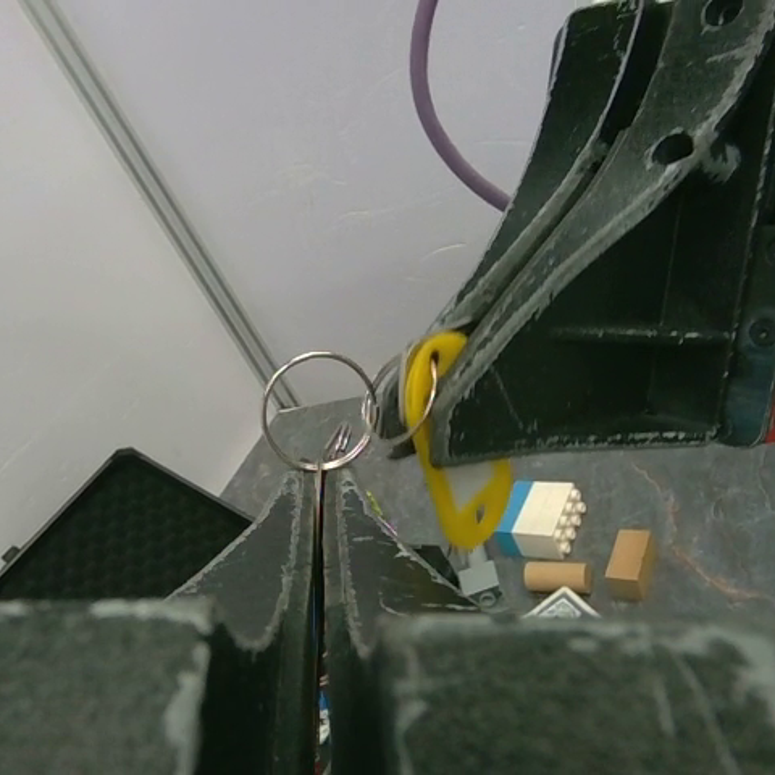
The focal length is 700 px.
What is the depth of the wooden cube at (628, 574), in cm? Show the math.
Real size ≈ 5.8 cm
Edge pixels: (623, 600), (637, 530)
Apparent size = √((637 - 623)² + (600 - 530)²) = 71 px
Distance = focal length × real size / apparent size = 700 × 5.8 / 71 = 57.2 cm
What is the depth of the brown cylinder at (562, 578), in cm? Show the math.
Real size ≈ 5.2 cm
Edge pixels: (523, 578), (590, 578)
Apparent size = 590 - 523 = 67 px
Distance = focal length × real size / apparent size = 700 × 5.2 / 67 = 54.3 cm
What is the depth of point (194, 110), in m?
0.874
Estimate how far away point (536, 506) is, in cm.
61.6
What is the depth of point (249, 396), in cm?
107.3
